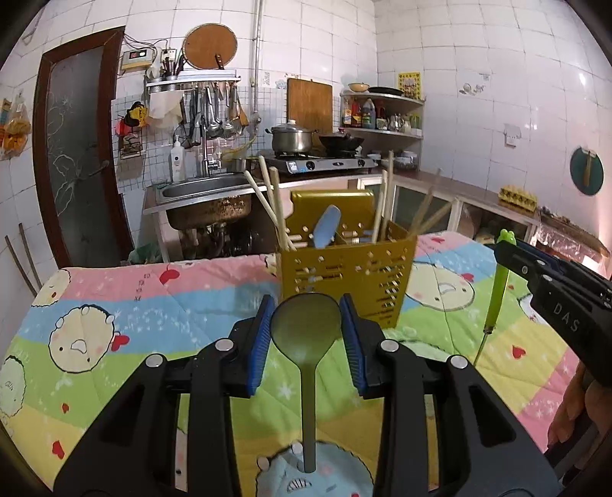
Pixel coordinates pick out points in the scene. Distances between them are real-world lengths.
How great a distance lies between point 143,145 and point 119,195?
33.5 centimetres

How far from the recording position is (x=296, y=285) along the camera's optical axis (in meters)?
0.23

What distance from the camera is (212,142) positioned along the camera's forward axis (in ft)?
4.22

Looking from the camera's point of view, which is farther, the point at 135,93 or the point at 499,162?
the point at 499,162

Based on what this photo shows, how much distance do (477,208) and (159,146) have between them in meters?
2.04

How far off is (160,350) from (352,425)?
0.23m

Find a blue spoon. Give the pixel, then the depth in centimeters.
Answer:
[327, 225], 28.0 centimeters

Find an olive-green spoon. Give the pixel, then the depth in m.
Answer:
[308, 344], 0.108 m

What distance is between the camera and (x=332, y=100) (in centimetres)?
172.1

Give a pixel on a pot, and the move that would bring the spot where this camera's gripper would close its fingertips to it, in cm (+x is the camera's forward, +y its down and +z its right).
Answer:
(292,139), offset (111.0, -61.8, -7.6)

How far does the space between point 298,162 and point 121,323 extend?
111.9 cm

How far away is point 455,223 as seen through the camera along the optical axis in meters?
1.24

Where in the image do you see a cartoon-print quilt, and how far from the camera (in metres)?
(134, 305), 0.286 metres

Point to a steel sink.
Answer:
[206, 190]

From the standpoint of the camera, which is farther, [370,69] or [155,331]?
[370,69]

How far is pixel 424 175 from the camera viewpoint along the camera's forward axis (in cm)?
162.6

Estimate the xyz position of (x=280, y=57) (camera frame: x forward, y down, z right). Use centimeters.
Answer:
(131.7, -135.3, -18.1)

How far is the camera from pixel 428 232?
142.7 centimetres

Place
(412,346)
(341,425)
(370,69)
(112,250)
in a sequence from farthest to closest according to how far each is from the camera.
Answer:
(370,69)
(112,250)
(412,346)
(341,425)

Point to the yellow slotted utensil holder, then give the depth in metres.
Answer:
(345, 275), 0.235 metres

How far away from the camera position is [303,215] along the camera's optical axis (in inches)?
10.94

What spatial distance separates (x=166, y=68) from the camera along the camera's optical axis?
89.6 cm

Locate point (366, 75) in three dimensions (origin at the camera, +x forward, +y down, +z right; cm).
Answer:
(181.0, -161.8, 58.2)
